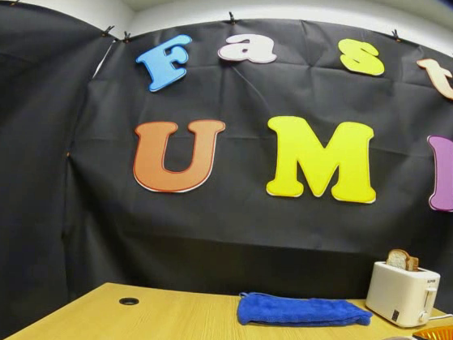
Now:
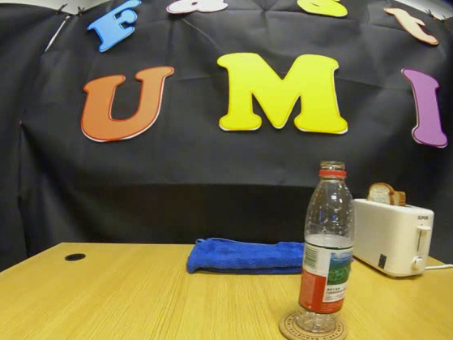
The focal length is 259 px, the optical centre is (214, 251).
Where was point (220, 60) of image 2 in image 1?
[270, 122]
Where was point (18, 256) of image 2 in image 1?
[60, 291]
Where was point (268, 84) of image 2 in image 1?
[312, 152]
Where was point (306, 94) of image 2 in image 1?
[344, 164]
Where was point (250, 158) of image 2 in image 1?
[290, 223]
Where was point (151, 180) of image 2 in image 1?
[202, 235]
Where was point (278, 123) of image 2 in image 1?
[317, 192]
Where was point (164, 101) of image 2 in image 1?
[215, 158]
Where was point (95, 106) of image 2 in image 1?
[147, 153]
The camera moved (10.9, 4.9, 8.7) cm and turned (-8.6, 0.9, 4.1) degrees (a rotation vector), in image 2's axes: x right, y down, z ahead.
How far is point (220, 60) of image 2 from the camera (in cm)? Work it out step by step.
Same point in image 1: (270, 122)
Lens distortion: too large to triangulate
Depth ≈ 54.3 cm
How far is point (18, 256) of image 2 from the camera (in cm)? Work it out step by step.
Same point in image 1: (60, 291)
Lens distortion: too large to triangulate
Depth ≈ 69.0 cm
